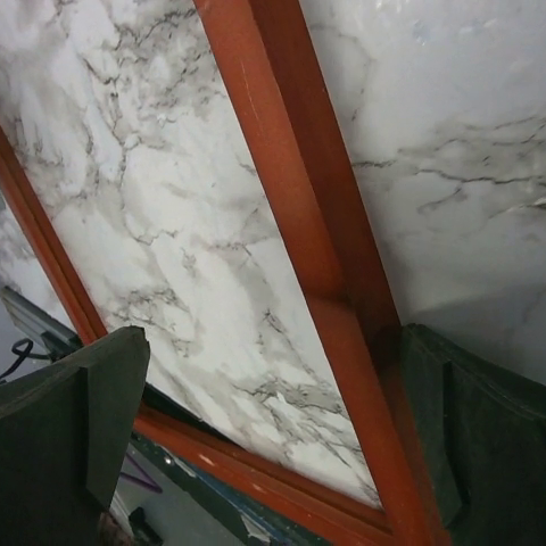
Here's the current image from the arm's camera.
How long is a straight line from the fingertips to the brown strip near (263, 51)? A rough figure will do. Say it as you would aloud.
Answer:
eighty-six millimetres
